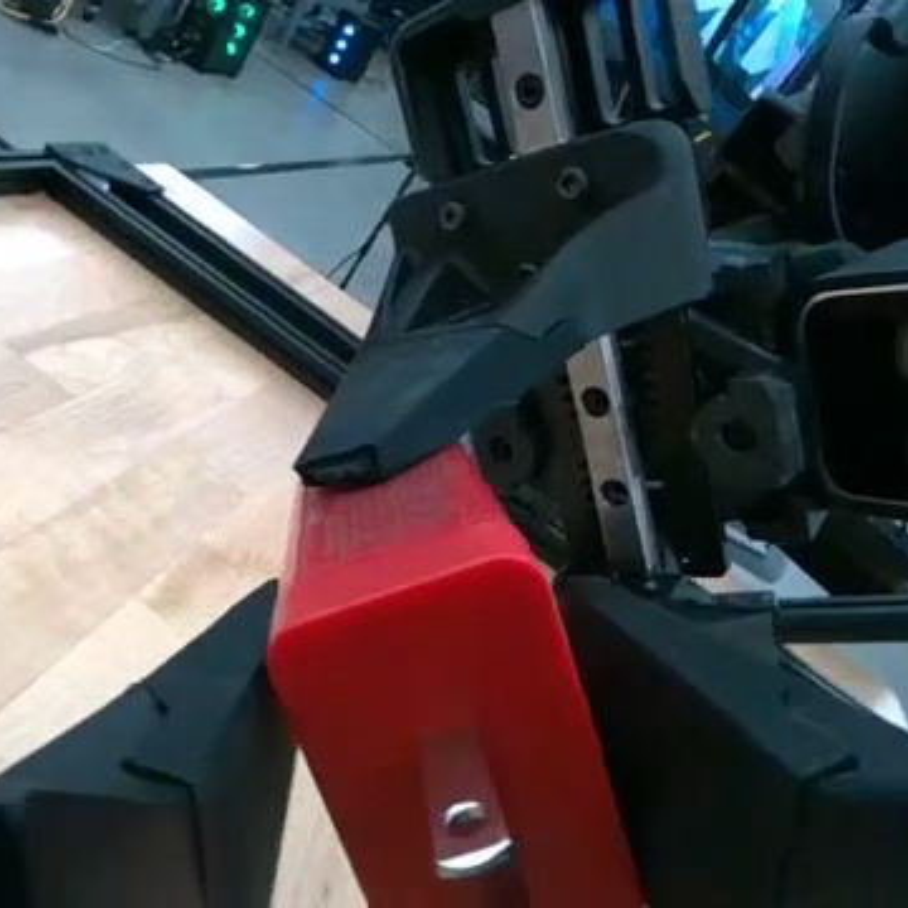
How far are the fingers' ends from the red block at (424, 677)?
A: 3.6 cm B: 5.4 cm
A
